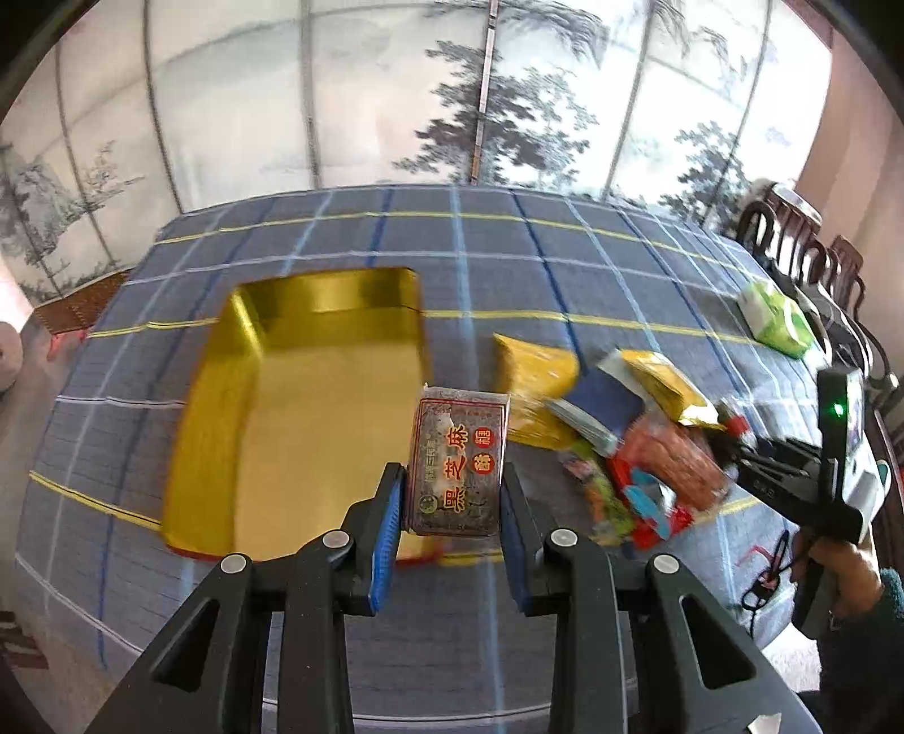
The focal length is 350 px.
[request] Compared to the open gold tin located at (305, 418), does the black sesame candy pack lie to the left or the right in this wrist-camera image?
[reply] right
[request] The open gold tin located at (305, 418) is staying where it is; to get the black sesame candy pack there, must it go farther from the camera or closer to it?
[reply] farther
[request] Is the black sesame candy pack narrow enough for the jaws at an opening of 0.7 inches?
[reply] no
